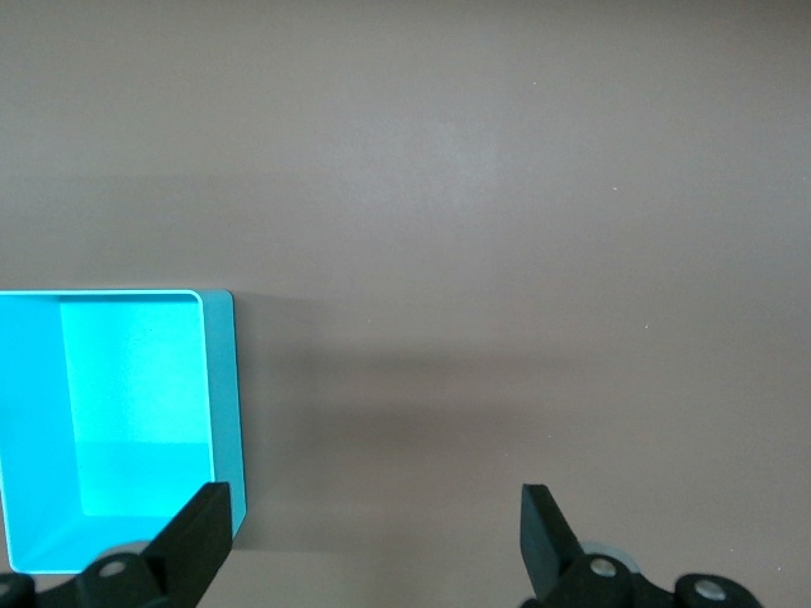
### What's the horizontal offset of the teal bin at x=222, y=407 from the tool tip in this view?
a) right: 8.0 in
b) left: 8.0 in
b

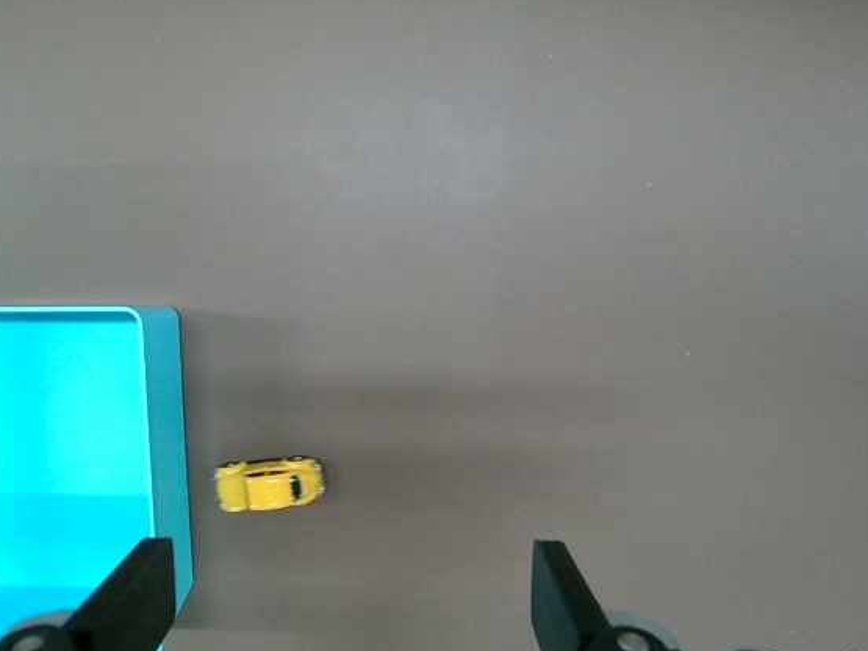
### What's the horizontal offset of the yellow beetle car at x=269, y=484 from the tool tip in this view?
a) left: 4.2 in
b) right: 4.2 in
a

